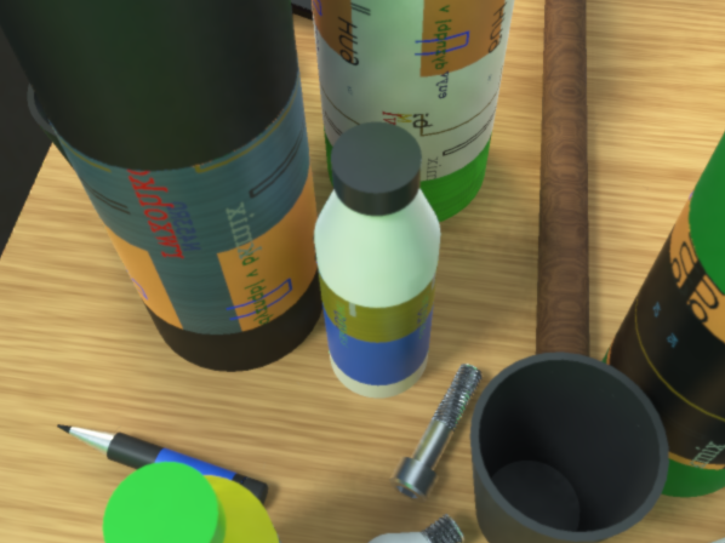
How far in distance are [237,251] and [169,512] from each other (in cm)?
11.9

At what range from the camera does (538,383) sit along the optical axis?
31.2 cm

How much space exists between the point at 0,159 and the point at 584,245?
0.658 meters

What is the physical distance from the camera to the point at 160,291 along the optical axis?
33.7 cm

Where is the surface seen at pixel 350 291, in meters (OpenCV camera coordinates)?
(-0.004, 0.007, 0.305)

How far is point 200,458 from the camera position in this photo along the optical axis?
374 mm

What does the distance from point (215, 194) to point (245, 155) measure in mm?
18

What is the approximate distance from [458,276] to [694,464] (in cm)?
14.6

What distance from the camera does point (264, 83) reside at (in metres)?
0.257

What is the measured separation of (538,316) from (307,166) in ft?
0.457

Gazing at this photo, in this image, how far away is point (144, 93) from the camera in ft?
0.768

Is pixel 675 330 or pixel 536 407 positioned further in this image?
pixel 536 407

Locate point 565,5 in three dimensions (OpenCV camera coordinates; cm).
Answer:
(12.0, -15.7, 48.5)

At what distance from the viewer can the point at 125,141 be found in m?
0.252

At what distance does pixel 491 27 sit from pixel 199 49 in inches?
5.93

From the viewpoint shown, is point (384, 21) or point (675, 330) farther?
point (384, 21)

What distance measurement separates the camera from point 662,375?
29.3 cm

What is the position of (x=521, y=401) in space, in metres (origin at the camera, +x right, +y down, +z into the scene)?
(0.062, 0.051, 0.321)

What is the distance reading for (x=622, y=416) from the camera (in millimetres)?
304

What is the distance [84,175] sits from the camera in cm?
28.3
